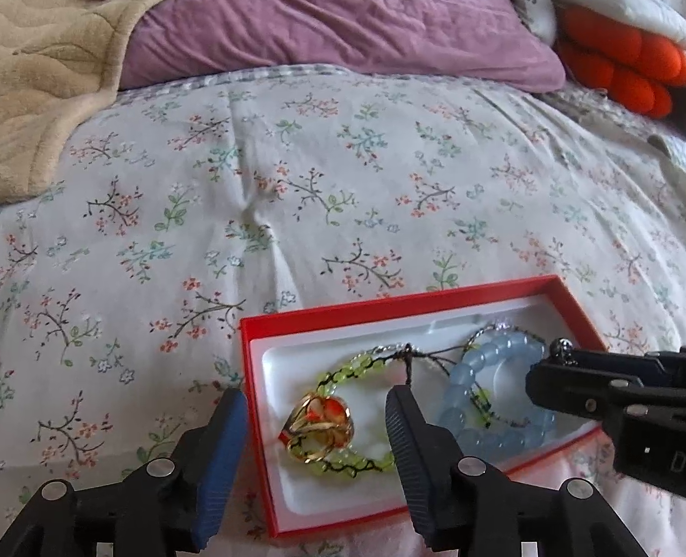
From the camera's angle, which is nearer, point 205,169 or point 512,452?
point 512,452

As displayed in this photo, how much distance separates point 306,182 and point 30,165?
10.98 inches

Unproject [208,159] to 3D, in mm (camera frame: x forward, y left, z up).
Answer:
(291, 114, 104)

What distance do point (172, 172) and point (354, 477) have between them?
273 mm

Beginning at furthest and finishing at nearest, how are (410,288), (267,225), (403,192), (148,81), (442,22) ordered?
(442,22), (148,81), (403,192), (267,225), (410,288)

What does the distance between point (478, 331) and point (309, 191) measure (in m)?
0.173

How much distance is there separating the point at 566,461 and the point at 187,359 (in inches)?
8.93

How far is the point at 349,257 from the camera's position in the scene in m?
0.256

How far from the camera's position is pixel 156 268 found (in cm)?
23.4

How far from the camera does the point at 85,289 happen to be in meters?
0.214

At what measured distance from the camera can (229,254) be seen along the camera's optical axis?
24.8cm

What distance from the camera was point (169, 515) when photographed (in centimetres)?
6.0

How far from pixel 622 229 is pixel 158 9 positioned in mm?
676

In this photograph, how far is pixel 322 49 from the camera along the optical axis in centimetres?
47.9

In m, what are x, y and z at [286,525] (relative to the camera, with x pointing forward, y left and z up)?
(0.104, 0.018, -0.083)

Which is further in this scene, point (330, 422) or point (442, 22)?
point (442, 22)

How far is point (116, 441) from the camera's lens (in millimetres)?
149

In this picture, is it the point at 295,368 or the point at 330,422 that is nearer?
the point at 330,422

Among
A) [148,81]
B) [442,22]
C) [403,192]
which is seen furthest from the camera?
[442,22]

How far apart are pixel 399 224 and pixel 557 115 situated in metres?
0.368

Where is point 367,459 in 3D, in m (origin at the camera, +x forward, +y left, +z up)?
(0.132, -0.010, -0.071)

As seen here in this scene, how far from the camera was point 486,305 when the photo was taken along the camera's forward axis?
190 mm

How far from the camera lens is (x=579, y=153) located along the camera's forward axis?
0.374m
